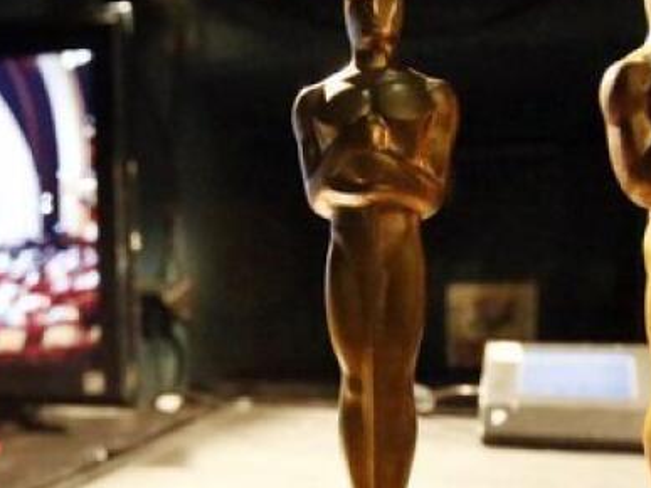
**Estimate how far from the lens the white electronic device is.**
94.6cm

